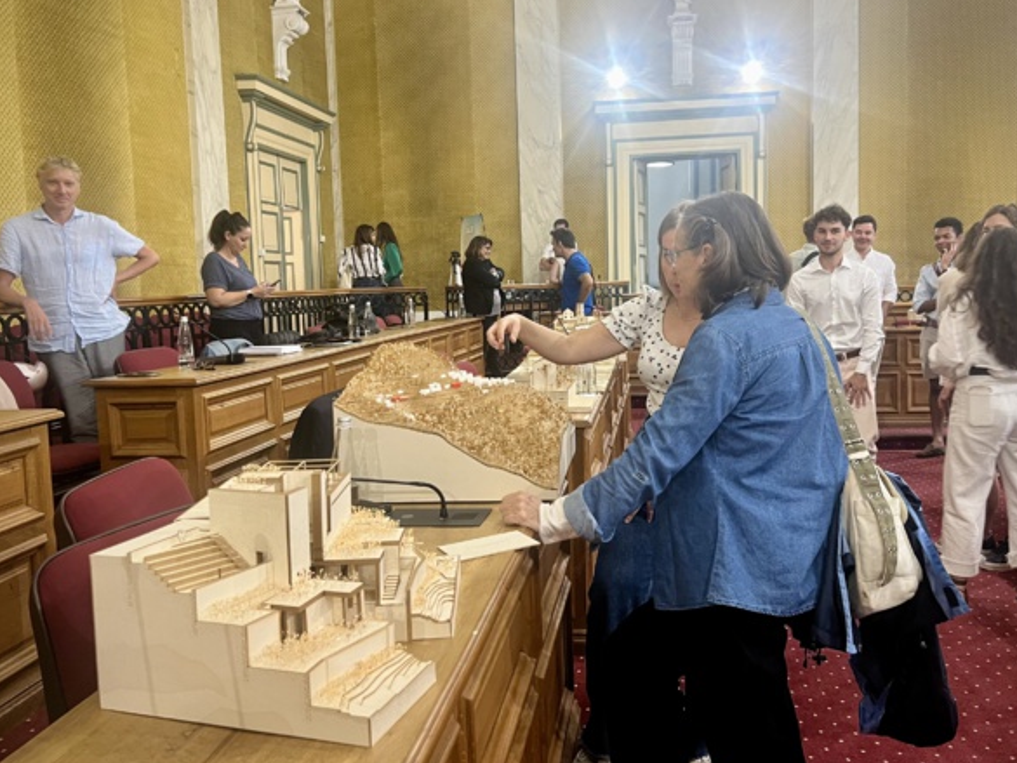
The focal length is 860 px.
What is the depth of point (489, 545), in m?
1.52
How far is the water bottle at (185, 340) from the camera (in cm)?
414.8
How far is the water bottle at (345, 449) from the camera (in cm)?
185.4
